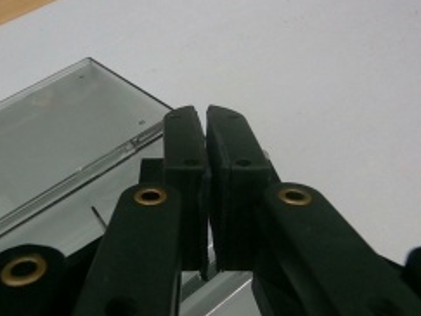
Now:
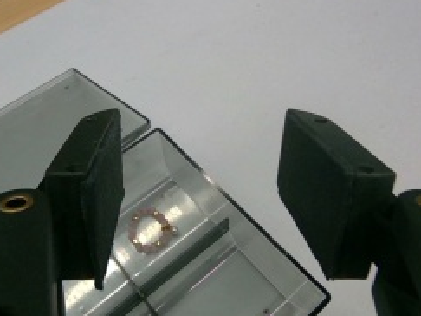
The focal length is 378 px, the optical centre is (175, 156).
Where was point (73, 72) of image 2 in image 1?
[89, 61]
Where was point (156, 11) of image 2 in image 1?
[179, 2]
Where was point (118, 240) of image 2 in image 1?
hidden
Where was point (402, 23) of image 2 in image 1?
out of view
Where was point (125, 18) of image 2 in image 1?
[146, 8]
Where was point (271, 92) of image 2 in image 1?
[305, 90]
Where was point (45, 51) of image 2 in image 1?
[60, 39]
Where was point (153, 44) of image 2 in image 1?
[175, 35]
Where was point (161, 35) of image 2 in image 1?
[185, 27]
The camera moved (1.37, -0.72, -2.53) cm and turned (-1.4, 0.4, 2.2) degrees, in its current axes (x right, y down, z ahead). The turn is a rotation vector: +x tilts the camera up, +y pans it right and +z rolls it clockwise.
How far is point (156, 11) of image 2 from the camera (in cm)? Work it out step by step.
Same point in image 1: (179, 2)
Lens distortion: small
With the camera's turn undone = (179, 2) rotated by (1.4, -0.4, -2.2) degrees = (170, -9)
Shift in y = -9 - 11 = -20 px
Pixels from centre = -9 - 156 = -165 px
Depth = (focal length * move down - pixels from centre * move ahead) / shift = (378 * (-0.72) - (-165) * (-2.53)) / (-20) = (-272.16 - 417.45) / (-20) = -689.61 / (-20) = 34.5 cm
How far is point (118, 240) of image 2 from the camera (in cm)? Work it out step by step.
Same point in image 1: hidden, so can't triangulate
Depth ~ 22.6 cm
